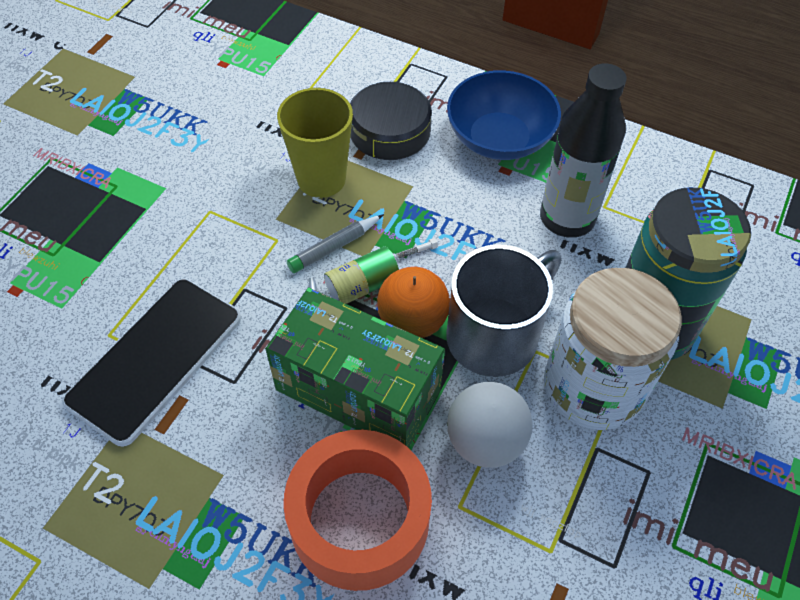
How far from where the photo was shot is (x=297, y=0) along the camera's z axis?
2.420 metres

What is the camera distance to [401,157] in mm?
844

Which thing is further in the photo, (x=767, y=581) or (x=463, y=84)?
(x=463, y=84)

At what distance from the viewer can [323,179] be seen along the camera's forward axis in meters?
0.795

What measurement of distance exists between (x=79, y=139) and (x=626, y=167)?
1.847ft

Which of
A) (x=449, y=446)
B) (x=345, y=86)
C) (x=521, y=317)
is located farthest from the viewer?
(x=345, y=86)

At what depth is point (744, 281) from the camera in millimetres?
772

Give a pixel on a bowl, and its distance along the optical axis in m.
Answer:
(503, 114), 0.881 m

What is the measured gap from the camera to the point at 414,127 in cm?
82.7

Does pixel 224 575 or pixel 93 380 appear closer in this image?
pixel 224 575

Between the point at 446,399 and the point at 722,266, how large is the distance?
0.799 ft

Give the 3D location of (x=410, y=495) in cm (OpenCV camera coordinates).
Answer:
(0.8, 14.3, 60.8)

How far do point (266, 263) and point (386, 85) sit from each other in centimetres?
23.2

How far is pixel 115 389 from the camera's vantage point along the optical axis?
2.284 feet

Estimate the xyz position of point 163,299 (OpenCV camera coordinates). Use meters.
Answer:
(-0.212, 0.000, 0.745)

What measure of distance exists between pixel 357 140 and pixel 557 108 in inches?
8.04

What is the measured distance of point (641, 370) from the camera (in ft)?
1.979

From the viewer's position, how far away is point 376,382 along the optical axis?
62.9 cm
